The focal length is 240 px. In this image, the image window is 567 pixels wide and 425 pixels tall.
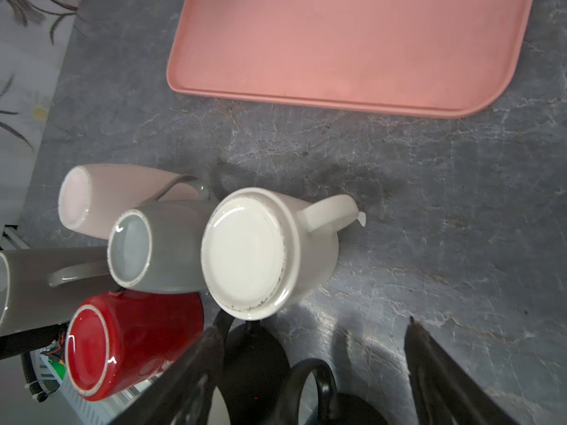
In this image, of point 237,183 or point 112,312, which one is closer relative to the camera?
point 112,312

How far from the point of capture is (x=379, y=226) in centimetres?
19.4

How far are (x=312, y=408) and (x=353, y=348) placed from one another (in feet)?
0.211

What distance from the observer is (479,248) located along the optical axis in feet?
0.516

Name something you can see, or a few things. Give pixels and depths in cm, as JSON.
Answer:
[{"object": "bottom-up white mug", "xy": [253, 254], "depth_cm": 15.7}]

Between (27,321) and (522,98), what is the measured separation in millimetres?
470

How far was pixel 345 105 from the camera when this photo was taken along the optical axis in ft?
0.666

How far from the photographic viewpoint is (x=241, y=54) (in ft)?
0.946

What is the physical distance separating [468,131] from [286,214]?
0.151m

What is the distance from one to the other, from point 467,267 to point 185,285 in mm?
214

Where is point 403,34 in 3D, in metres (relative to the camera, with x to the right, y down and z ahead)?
(0.105, -0.146, 0.193)

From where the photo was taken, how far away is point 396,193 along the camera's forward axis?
0.621ft

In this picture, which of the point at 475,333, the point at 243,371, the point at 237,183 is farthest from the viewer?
the point at 237,183

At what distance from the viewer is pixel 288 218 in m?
0.152

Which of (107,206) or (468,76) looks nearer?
(468,76)

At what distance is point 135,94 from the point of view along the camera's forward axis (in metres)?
0.399

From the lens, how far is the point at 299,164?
0.239 metres

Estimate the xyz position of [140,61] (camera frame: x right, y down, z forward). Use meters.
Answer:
(-0.221, -0.224, 0.401)
